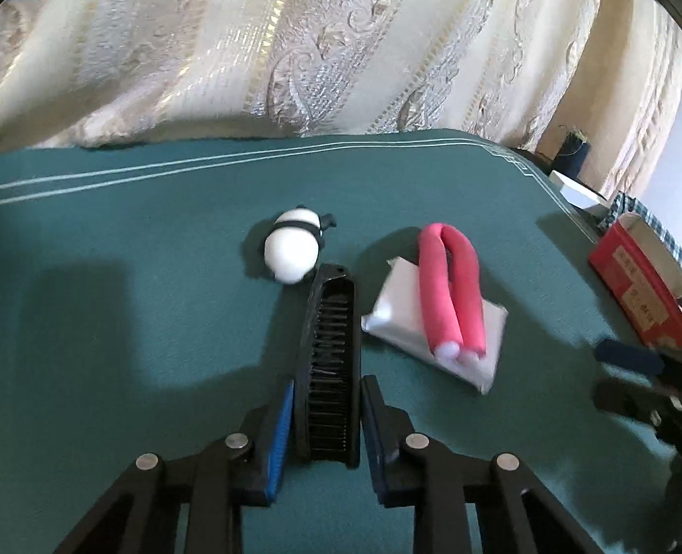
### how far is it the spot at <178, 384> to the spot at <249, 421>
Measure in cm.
Best guess: 5.2 centimetres.

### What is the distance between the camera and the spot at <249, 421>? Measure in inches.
3.4 inches or so.

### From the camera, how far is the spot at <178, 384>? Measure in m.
The depth is 0.116 metres.

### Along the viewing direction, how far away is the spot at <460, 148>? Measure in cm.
That's 34.7 centimetres.

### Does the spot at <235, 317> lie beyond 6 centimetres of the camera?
Yep.

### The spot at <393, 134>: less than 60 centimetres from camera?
Yep.

